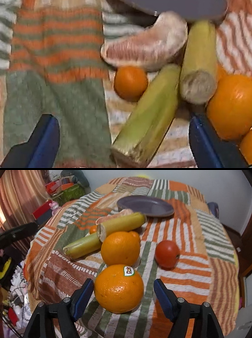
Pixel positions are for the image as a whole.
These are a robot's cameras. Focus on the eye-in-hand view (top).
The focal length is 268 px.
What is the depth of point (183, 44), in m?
0.30
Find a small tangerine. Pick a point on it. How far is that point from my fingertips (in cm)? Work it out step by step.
Where the fingertips would meet: at (125, 121), depth ≈ 13.1 cm
Small tangerine: at (131, 82), depth ≈ 26.2 cm
Forward = object depth - fingertip depth = 26.2 - 13.1 = 13.1 cm
Right of the fingertips ≈ 0.6 cm
Down from the fingertips ≈ -0.4 cm
Straight-line distance = √(forward² + right² + down²) = √(13.1² + 0.6² + (-0.4)²) = 13.1 cm
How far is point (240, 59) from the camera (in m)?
0.34
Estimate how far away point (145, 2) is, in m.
0.38
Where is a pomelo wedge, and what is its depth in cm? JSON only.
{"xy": [147, 43], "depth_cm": 29.6}
